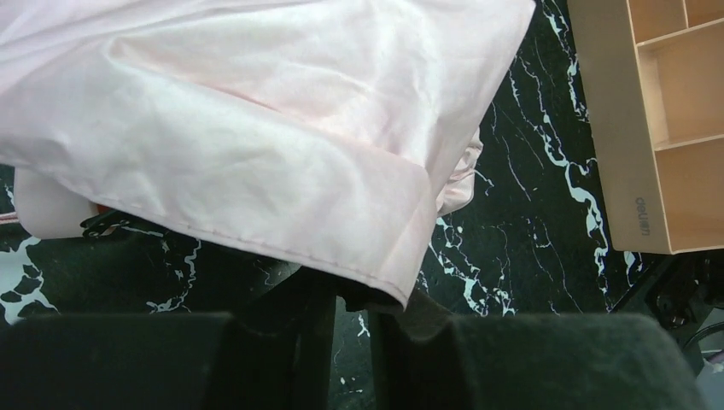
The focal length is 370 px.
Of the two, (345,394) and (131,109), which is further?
(345,394)

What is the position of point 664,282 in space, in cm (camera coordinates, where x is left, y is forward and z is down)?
(-29.5, 34.7, 7.0)

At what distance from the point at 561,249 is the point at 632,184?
79 mm

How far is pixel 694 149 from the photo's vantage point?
11.29 inches

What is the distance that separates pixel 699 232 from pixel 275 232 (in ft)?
1.197

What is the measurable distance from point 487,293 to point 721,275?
0.295 metres

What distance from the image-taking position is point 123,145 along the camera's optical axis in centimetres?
7.8

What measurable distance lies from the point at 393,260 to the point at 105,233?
140mm

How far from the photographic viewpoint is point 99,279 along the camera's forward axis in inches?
6.33

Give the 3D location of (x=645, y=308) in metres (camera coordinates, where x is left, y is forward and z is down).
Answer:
(-0.270, 0.339, 0.093)

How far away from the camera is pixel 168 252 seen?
0.173m

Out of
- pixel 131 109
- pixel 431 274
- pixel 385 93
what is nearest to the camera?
pixel 131 109

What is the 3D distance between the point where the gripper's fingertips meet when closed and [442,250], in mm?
110

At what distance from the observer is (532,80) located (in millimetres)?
283

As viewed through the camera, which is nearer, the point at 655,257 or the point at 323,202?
the point at 323,202

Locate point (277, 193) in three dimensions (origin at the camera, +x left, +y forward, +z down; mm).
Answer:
(17, 80, -3)

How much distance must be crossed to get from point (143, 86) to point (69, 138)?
19 mm

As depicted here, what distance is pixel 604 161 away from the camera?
1.012 feet

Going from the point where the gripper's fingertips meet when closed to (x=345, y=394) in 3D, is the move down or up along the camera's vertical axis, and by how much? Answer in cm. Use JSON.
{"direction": "down", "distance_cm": 8.8}

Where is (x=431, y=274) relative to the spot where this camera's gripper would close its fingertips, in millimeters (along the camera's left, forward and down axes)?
(-51, 88, 25)

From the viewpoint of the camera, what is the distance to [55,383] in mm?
30

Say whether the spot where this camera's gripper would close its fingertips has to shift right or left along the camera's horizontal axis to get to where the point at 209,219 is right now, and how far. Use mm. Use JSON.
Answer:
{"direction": "left", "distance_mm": 29}

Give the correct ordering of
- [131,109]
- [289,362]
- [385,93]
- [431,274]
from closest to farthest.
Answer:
[289,362] < [131,109] < [385,93] < [431,274]

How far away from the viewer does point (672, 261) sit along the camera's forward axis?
0.363m

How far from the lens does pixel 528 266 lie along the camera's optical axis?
27.5 cm

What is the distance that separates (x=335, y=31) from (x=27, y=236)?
0.152 meters
